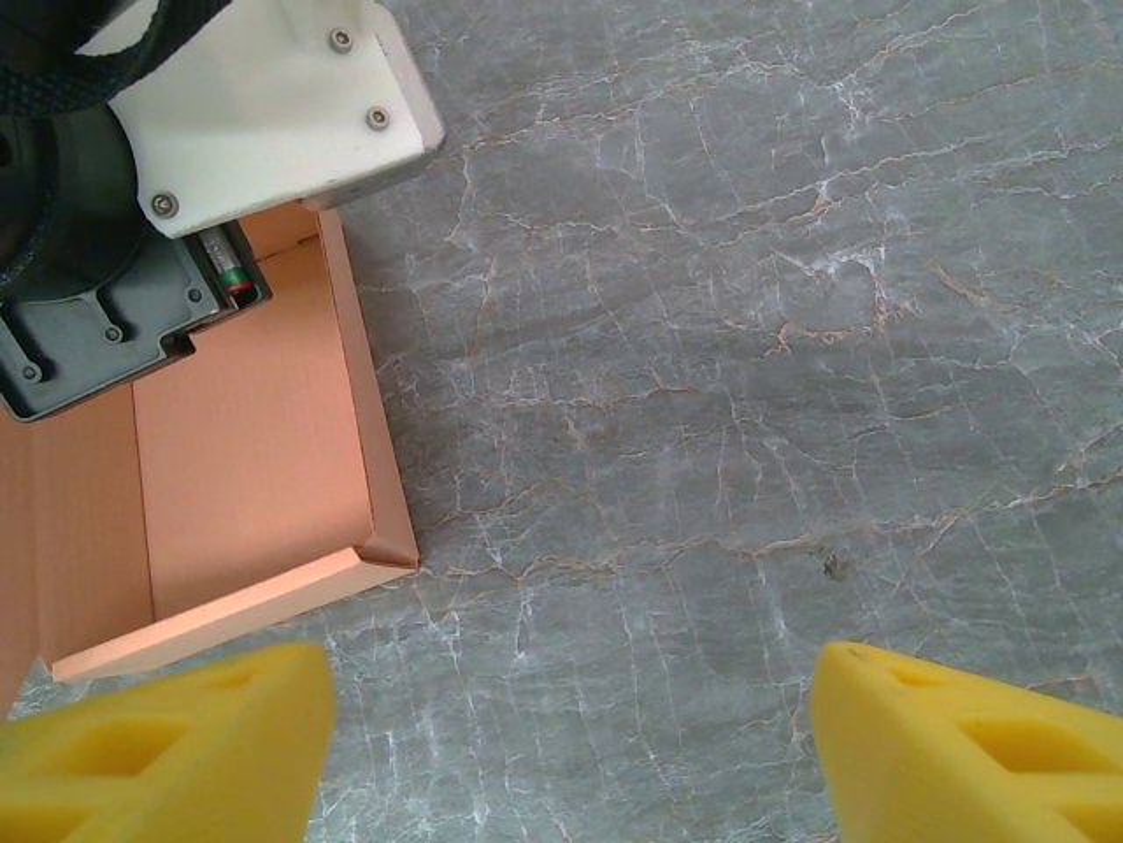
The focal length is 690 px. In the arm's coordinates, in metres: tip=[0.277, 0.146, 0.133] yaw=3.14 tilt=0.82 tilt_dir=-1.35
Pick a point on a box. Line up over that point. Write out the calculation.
Box: at (246, 492)
Where the gripper would land: (662, 667)
Offset right in the image ~ -0.144 m
Offset up in the image ~ 0.058 m
Image right, in the arm's axes = (cos(yaw), sin(yaw)) = (cos(3.14), sin(3.14)) = (-1.000, 0.002)
Image up, in the arm's axes = (-sin(yaw), cos(yaw)) = (-0.002, -1.000)
Move = offset right * image right + offset up * image up = -0.144 * (-1.000, 0.002) + 0.058 * (-0.002, -1.000) = (0.144, -0.058) m
New position = tip + move = (0.277, 0.146) + (0.144, -0.058) = (0.421, 0.088) m
Distance to move = sqrt(0.144**2 + (-0.058)**2) = 0.155 m
Lined up before the move (within 0.02 m)? 0.155 >= 0.02, so no
